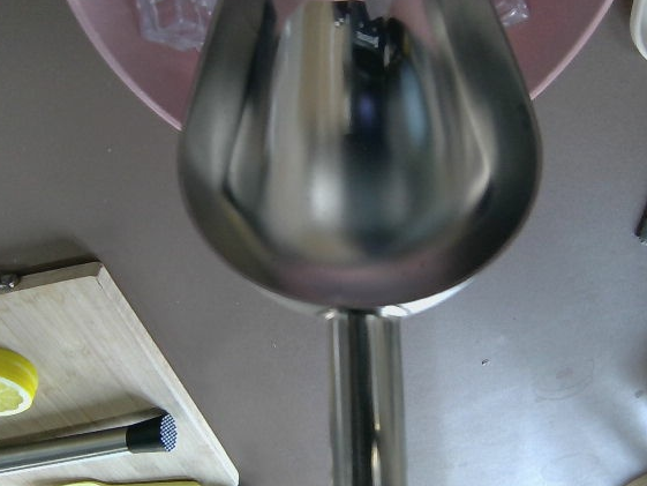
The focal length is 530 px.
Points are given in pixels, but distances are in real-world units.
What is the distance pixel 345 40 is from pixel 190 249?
0.867 feet

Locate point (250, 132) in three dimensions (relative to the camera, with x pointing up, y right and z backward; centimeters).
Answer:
(2.8, -1.9, -13.7)

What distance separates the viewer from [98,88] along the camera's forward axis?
295 mm

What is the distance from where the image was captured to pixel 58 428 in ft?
1.549

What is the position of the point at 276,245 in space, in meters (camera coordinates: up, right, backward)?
(-0.001, -0.012, -0.130)

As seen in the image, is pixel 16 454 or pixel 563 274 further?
pixel 16 454

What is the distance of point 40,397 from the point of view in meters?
0.441

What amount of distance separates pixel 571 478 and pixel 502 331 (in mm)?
331

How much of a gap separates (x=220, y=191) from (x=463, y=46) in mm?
72

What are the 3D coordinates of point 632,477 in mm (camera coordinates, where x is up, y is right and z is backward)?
(-296, 390, -675)

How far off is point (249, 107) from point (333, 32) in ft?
0.095

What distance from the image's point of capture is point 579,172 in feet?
1.180

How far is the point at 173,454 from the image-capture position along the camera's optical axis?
1.691ft

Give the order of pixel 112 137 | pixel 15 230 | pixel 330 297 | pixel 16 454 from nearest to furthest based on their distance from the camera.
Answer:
pixel 330 297
pixel 112 137
pixel 15 230
pixel 16 454

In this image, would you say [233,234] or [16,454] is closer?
[233,234]

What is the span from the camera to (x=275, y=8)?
14.2 cm

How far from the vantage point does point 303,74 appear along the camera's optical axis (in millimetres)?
136

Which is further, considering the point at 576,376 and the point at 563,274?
the point at 576,376

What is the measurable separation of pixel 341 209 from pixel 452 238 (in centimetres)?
2.7

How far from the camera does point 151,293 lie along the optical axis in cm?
39.9

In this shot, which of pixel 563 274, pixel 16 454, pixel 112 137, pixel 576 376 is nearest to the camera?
pixel 112 137

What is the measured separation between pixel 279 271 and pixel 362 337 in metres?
0.028

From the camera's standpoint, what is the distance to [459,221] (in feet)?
0.423
